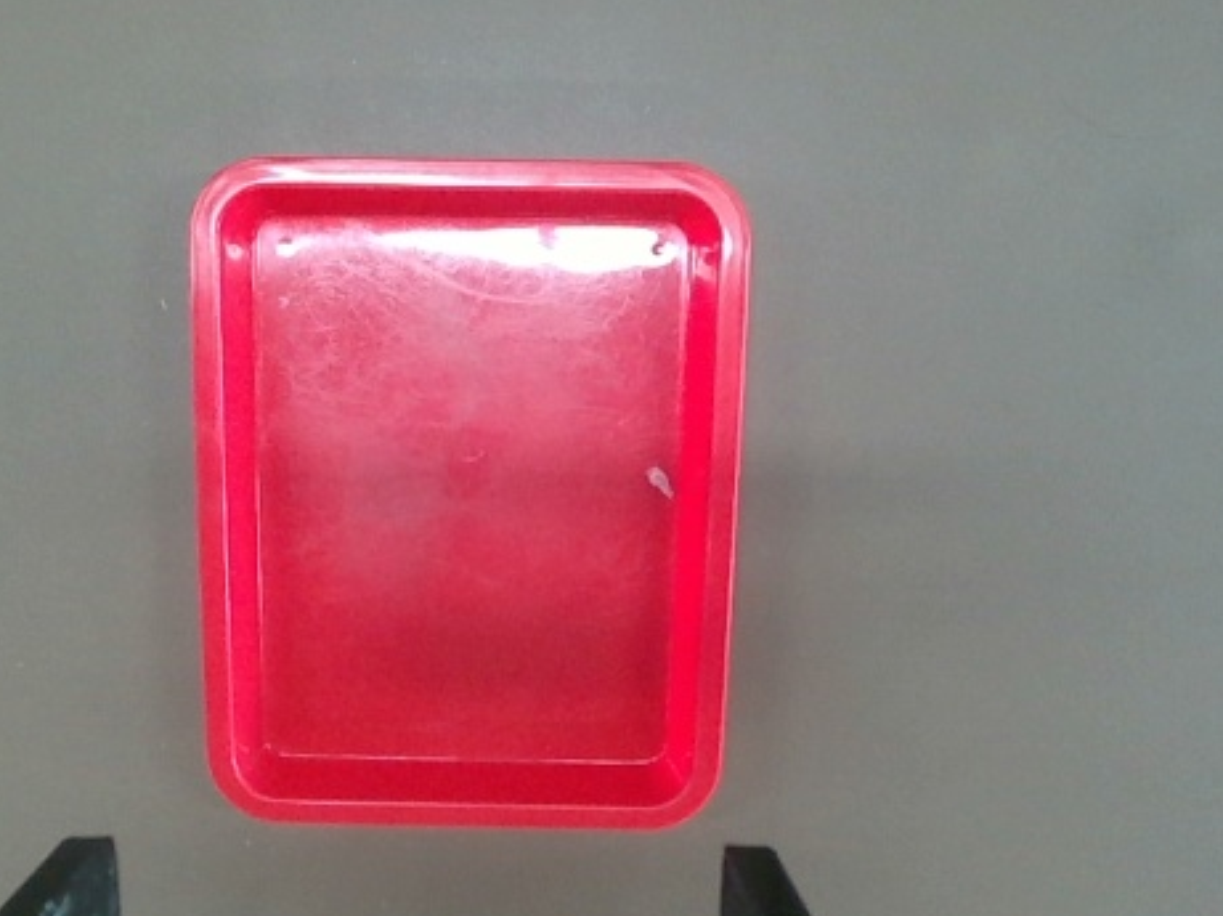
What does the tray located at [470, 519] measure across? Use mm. 267 mm
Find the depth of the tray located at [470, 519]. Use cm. 53.3 cm
